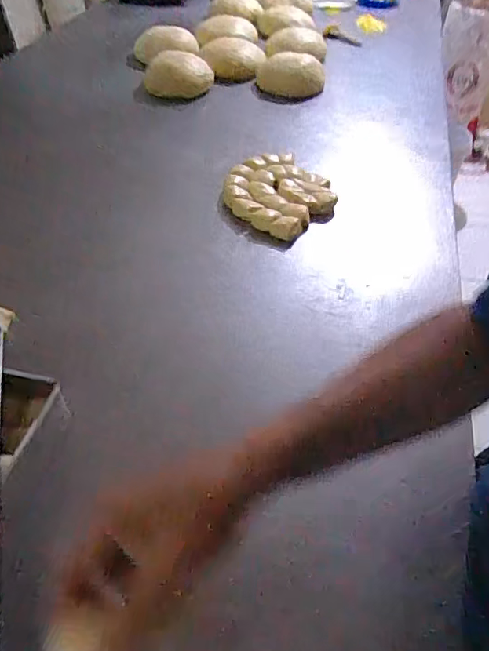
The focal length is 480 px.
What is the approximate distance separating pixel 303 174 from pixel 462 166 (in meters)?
1.773

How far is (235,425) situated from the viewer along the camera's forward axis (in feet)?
2.011

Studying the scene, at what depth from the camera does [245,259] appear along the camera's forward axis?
2.372ft

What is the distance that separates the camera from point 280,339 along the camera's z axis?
64.2 cm

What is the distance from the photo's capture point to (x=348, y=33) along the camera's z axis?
1.372 m

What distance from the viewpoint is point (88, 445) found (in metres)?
0.582

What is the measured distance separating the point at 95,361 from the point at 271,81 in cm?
99.4

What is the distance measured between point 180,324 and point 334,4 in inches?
55.15

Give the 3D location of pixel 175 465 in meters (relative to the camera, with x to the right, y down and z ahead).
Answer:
(-0.084, 0.172, 0.600)

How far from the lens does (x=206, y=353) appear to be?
63.5cm

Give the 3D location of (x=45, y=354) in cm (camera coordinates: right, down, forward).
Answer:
(-23.4, 3.5, 58.5)

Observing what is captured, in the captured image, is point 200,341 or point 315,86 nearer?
point 200,341

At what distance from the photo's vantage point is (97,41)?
1.100 metres

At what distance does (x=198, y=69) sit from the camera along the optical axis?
1095mm

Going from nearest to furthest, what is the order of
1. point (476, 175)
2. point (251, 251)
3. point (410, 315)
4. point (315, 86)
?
point (410, 315), point (251, 251), point (315, 86), point (476, 175)

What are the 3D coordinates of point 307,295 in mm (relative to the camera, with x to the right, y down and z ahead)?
(90, -43, 671)

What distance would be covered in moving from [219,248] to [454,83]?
1846 millimetres

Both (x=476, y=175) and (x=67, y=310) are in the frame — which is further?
(x=476, y=175)

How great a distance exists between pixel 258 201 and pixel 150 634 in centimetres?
62.1

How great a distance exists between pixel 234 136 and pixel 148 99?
0.718 ft

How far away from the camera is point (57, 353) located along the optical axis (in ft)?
1.940

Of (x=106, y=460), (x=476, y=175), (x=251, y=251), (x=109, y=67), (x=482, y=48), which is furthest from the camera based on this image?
(x=476, y=175)

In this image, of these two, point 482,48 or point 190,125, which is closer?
point 190,125
